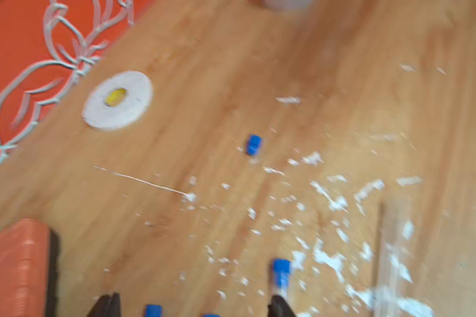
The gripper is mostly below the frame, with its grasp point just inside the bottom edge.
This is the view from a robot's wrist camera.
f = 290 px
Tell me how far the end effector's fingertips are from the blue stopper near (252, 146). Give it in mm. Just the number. 262
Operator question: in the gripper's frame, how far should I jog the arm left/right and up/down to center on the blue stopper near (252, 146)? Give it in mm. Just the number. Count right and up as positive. [67, -68]
